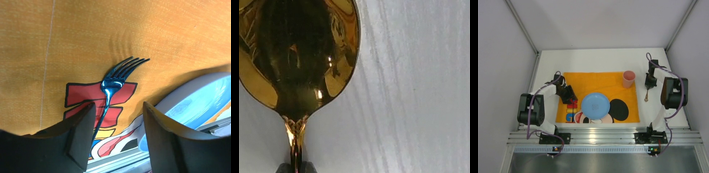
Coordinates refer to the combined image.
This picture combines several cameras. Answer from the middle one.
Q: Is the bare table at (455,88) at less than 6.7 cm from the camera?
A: No.
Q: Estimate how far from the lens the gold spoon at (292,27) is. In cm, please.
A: 11.0 cm.
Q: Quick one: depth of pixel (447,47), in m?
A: 0.136 m.
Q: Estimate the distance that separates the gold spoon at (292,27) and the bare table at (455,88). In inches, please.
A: 3.0 in.
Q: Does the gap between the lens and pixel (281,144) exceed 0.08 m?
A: Yes.
